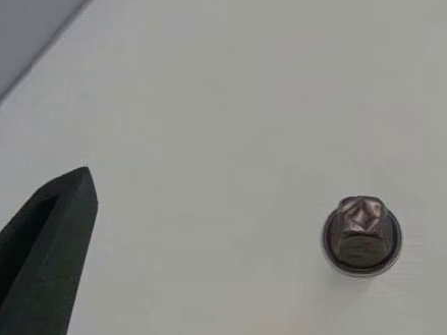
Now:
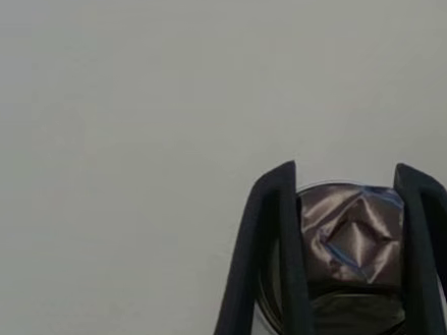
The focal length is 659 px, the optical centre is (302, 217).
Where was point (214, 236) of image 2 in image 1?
[311, 219]
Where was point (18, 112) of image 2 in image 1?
[241, 147]
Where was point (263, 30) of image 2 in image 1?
[357, 133]
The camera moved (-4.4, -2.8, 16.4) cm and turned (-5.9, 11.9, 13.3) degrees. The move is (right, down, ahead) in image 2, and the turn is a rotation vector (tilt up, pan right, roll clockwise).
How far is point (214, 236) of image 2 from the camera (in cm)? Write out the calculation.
Same point in image 1: (311, 219)
Lens distortion: small
Corrected for the turn = (311, 219) rotated by (5.9, -11.9, -13.3) degrees = (166, 165)
Disparity in y = 165 - 236 = -71 px
Pixels from centre = 165 - 217 = -52 px
Depth = (focal length * move down - pixels from centre * move ahead) / disparity = (659 * (-2.8) - (-52) * 16.4) / (-71) = (-1845.2 - (-852.8)) / (-71) = -992.4 / (-71) = 14.0 cm
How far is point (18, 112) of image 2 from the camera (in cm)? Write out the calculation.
Same point in image 1: (241, 147)
Lens distortion: small
Corrected for the turn = (241, 147) rotated by (5.9, -11.9, -13.3) degrees = (73, 107)
Disparity in x = 73 - 18 = 55 px
Pixels from centre = 73 - 302 = -229 px
Depth = (focal length * move right - pixels from centre * move ahead) / disparity = (659 * (-4.4) - (-229) * 16.4) / 55 = (-2899.6 - (-3755.6)) / 55 = 856 / 55 = 15.6 cm
